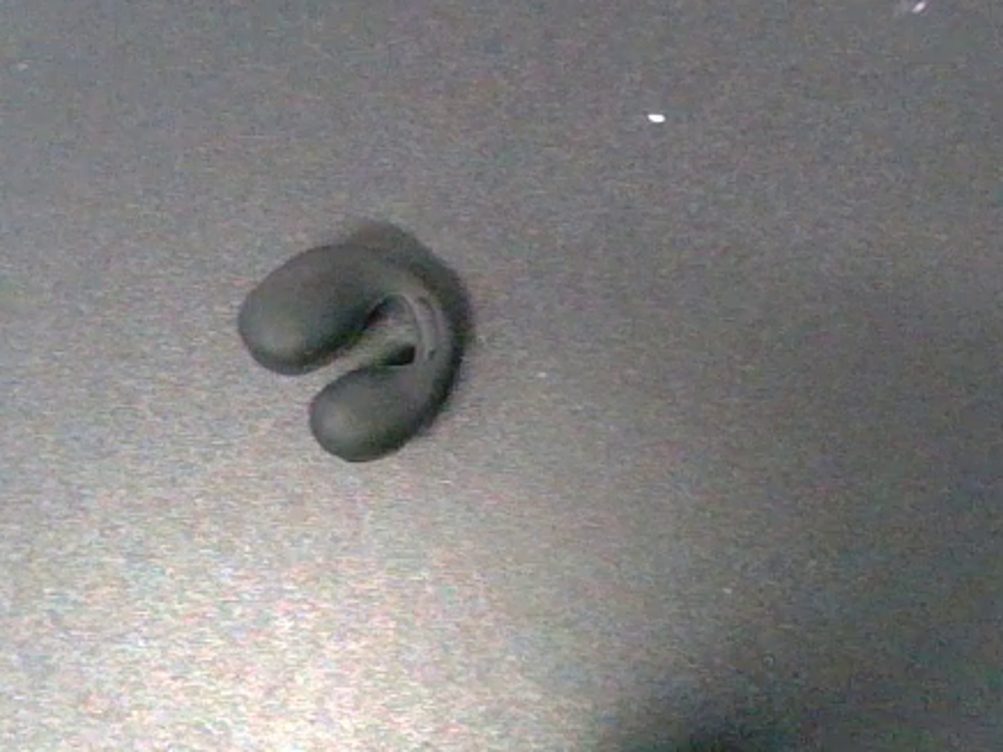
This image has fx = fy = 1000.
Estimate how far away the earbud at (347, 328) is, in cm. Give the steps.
Real span ≈ 2.6 cm
Edge pixels: (294, 258), (422, 427)
Apparent span = √((422 - 294)² + (427 - 258)²) = 212 px
Distance = focal length × real span / apparent span = 1000 × 2.6 / 212 = 12.3 cm
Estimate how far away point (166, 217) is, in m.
0.136
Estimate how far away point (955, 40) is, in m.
0.119
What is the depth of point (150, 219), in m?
0.136
